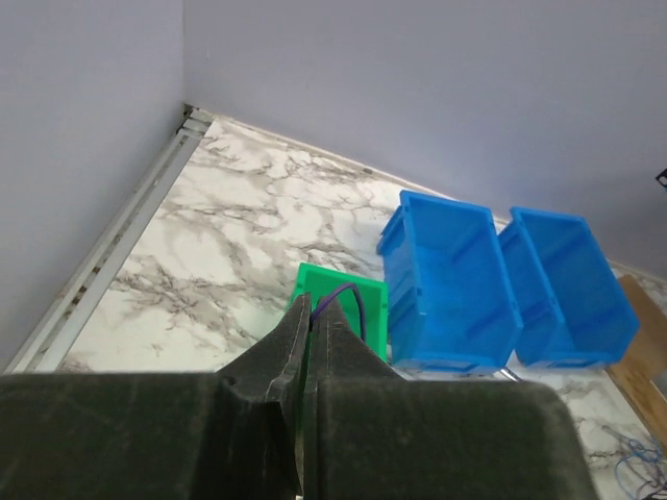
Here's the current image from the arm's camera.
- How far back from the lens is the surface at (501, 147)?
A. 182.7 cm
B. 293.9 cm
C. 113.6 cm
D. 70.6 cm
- D
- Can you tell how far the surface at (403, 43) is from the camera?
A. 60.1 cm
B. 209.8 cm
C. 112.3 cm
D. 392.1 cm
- A
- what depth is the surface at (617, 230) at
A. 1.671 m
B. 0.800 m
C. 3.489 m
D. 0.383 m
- B
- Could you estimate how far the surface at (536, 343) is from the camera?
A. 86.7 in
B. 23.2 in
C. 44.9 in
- B
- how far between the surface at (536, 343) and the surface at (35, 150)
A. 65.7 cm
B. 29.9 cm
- A
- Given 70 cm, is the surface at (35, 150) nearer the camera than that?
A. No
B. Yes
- B
